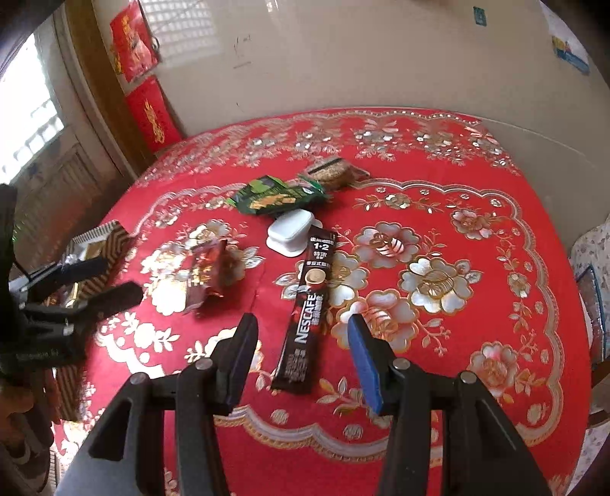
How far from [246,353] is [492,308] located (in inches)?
7.19

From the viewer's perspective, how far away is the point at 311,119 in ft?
1.416

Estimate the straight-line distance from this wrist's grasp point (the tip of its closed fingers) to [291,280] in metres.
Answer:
0.075

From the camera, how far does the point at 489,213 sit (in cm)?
19.5

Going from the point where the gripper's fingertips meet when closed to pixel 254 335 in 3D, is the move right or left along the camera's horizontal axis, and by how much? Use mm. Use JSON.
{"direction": "left", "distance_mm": 24}

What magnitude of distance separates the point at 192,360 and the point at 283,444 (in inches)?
4.07

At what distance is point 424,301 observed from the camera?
162 millimetres

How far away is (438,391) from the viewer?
0.198 feet

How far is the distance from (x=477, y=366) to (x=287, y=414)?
0.456 ft

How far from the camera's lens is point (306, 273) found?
190mm

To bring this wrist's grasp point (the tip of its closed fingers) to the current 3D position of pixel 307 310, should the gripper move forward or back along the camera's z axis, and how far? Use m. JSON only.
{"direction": "forward", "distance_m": 0.041}

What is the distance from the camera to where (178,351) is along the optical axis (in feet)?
0.588

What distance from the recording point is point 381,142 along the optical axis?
0.320 metres

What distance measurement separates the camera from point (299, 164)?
1.044 feet

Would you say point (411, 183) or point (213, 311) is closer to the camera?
point (213, 311)

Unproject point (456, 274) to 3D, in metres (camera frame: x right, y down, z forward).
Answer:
(0.130, 0.014, 0.168)

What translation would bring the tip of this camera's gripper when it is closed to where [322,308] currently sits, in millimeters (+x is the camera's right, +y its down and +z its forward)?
(14, 2, 42)

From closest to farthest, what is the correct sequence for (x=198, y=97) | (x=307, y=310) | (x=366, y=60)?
(x=307, y=310), (x=366, y=60), (x=198, y=97)

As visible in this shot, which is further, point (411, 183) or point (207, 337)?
point (411, 183)

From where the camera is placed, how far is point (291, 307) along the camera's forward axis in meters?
0.186

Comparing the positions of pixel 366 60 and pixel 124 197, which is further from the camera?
pixel 124 197

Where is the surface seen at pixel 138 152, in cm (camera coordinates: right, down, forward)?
(-57.6, -37.0, 61.7)

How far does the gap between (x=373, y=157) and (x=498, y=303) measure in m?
0.243

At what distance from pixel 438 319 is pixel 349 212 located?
13.9cm

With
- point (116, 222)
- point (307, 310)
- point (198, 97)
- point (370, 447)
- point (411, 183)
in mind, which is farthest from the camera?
point (198, 97)

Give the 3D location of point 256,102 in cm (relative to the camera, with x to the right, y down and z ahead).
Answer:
(-11.6, -38.9, 49.0)

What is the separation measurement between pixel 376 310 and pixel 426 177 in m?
0.185
